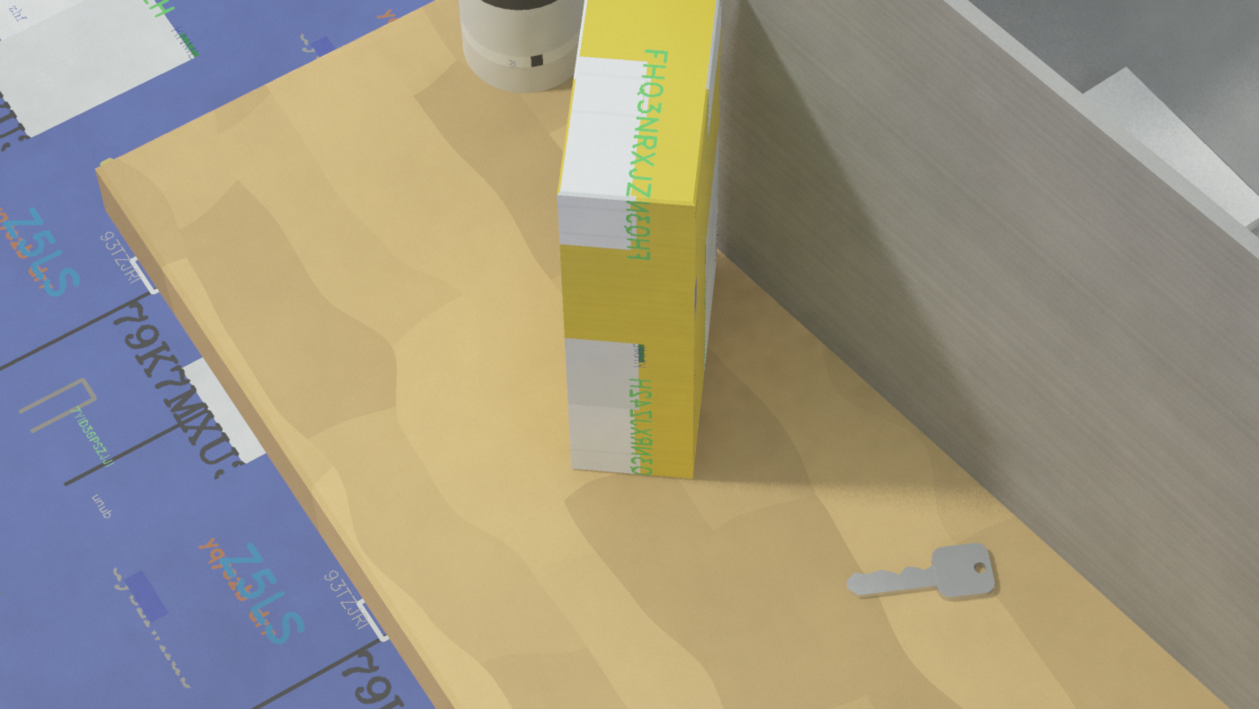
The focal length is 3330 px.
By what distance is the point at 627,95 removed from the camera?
3.224 feet

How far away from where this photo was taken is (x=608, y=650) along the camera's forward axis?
1064 mm

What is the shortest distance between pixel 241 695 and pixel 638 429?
2.535 feet

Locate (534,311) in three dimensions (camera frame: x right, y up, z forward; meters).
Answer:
(-0.032, 0.015, 1.132)

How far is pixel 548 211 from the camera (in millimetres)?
1154

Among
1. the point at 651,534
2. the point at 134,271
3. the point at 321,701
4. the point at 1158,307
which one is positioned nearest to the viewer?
the point at 1158,307

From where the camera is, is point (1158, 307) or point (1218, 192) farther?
point (1218, 192)

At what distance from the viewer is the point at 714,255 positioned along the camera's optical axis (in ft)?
3.676

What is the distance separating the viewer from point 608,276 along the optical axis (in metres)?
0.999

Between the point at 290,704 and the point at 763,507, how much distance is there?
0.752 m

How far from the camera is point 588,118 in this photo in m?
0.979

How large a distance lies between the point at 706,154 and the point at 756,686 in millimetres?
175

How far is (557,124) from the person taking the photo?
46.22 inches

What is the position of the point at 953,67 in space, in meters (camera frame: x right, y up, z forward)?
(0.092, 0.081, 0.942)

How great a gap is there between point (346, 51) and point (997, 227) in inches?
12.10

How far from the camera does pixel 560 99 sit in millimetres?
1180

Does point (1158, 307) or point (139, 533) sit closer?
point (1158, 307)
